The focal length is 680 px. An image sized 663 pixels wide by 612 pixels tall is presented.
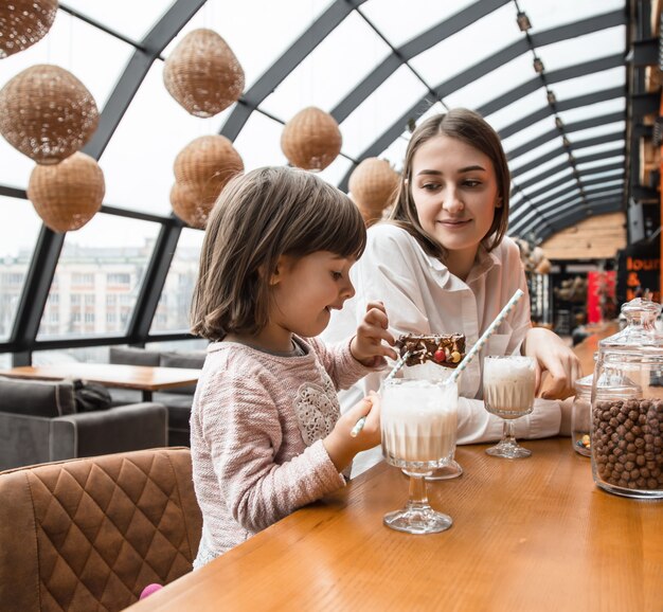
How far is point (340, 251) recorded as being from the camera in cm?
125

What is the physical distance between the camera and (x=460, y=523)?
959 millimetres

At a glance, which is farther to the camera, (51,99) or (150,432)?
(150,432)

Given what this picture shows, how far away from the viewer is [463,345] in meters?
1.28

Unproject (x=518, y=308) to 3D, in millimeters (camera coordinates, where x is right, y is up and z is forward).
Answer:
(510, -7, 1849)

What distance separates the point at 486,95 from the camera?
11.1 metres

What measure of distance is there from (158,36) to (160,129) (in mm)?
1529

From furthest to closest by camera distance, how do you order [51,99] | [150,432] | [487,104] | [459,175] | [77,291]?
[487,104] > [77,291] > [150,432] > [51,99] > [459,175]

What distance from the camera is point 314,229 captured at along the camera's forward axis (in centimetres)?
122

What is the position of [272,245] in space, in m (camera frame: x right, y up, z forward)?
(-0.10, 0.11, 1.20)

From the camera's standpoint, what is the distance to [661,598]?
725 mm

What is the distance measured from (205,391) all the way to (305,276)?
28 centimetres

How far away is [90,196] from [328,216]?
3536 mm

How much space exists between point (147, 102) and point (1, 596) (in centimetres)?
666

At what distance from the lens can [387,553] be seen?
2.77 ft

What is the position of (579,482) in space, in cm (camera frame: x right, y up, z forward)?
(43, -30, 117)

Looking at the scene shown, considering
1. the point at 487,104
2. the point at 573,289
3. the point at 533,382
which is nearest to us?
the point at 533,382

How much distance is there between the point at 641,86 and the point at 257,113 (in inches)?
199

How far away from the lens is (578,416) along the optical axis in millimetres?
1367

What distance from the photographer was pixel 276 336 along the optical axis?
4.27 feet

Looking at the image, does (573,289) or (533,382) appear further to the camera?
(573,289)

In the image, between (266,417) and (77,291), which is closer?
(266,417)

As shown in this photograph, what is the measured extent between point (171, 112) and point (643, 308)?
6936 millimetres
